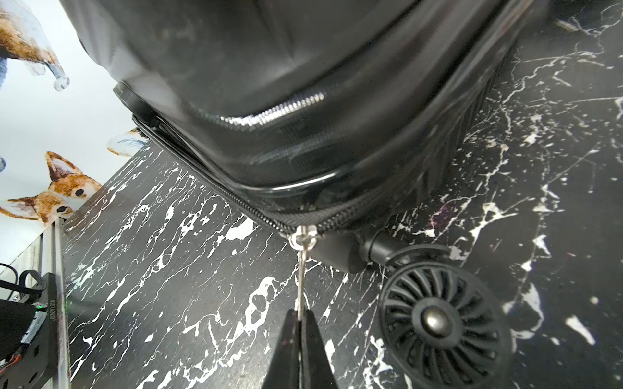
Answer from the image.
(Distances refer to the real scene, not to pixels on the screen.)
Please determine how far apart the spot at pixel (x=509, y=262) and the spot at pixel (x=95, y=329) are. 400 mm
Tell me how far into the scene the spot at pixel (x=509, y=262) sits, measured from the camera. 134 mm
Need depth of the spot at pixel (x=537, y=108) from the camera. 180 mm
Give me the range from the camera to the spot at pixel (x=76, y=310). 287 mm
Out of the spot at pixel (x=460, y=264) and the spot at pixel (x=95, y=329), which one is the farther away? The spot at pixel (x=95, y=329)
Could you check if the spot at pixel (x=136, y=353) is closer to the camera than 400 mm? Yes
